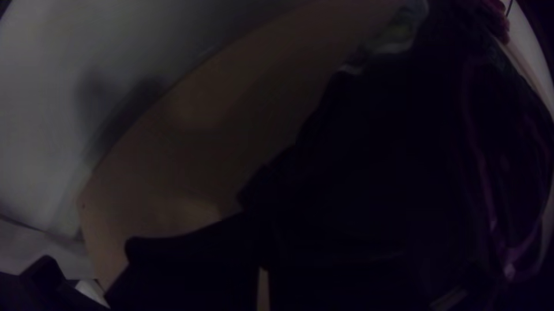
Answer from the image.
I'd like the distance from the camera to the surface at (325, 24). Give it in millimetres. A rough figure will do. Just the number.
=> 198
depth of the surface at (216, 20) relative to the surface at (141, 177), how much more
Give it in millimetres. A rough figure will do. Just the number.
=> 73
How much larger is the depth of the surface at (127, 167) than that of the surface at (175, 194)? Give it in millimetres. A rough figure will do. Just the number.
=> 25
The surface at (180, 13) — depth? Give it in millimetres. A rough figure will do. Just the number.
=> 228
